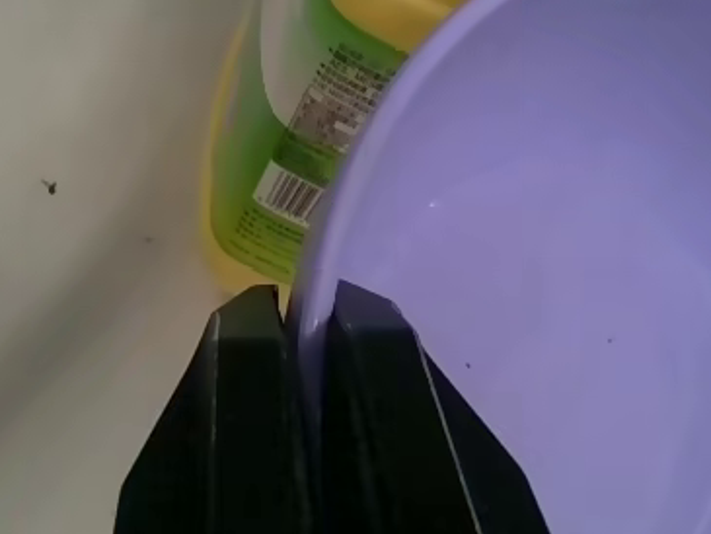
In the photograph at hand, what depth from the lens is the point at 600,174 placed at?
14.2cm

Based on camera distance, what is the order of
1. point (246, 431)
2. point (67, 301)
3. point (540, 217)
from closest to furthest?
point (246, 431)
point (540, 217)
point (67, 301)

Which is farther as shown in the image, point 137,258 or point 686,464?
point 137,258

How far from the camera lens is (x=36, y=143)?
216 mm

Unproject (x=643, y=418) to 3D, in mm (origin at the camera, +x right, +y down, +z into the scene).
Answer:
(52, 27, 148)

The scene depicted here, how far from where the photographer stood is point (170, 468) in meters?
0.07

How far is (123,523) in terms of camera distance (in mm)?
62

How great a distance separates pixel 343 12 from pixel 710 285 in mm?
88

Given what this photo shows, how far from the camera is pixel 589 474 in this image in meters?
0.14

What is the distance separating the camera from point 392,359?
0.07 m

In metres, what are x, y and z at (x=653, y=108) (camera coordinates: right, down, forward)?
(0.051, -0.028, 0.138)

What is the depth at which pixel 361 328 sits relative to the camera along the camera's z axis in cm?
7.8

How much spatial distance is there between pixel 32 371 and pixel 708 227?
0.530 feet

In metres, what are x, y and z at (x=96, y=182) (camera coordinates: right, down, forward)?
(-0.076, -0.025, 0.218)

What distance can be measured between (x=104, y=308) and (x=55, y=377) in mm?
23

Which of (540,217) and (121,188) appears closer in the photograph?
(540,217)

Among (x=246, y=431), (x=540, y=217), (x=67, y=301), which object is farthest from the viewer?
(x=67, y=301)

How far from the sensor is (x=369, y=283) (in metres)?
0.12

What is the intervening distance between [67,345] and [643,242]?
0.469ft

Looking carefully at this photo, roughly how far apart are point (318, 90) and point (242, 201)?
0.05 m

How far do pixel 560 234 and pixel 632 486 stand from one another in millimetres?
48

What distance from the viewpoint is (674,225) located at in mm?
152
